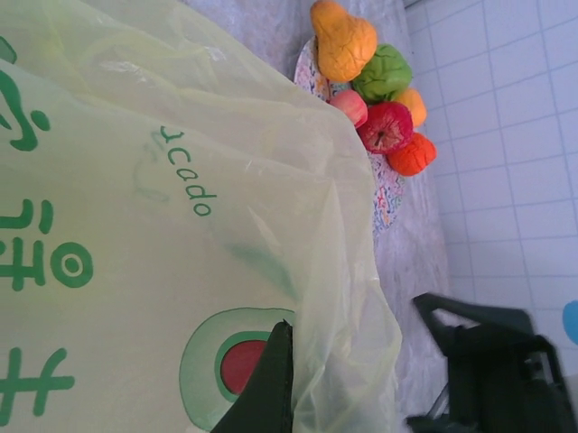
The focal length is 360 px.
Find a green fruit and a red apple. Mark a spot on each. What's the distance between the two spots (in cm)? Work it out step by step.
Green fruit: at (386, 76), depth ~ 41.1 cm
Red apple: at (348, 101), depth ~ 37.2 cm
Difference in the image plane ~ 6.6 cm
Depth difference = 41.1 - 37.2 = 3.9 cm
Distance = sqrt(difference in the image plane**2 + depth difference**2) = sqrt(6.6**2 + 3.9**2) = 7.7 cm
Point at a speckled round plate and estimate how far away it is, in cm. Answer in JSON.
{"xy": [390, 184], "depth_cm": 50.3}
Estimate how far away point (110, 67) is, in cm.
20.1
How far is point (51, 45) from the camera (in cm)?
18.6
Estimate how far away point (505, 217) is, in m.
0.654
